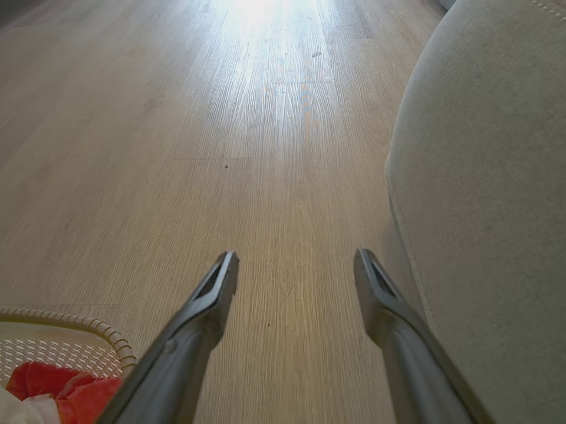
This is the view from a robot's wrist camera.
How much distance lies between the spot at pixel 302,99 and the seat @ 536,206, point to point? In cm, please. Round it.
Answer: 64 cm
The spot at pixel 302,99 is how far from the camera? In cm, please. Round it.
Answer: 71 cm
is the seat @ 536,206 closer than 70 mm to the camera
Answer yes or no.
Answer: No
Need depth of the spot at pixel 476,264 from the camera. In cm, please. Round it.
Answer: 19 cm
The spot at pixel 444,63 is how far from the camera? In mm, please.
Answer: 228 mm
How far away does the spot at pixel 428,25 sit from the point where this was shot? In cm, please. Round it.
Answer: 96 cm
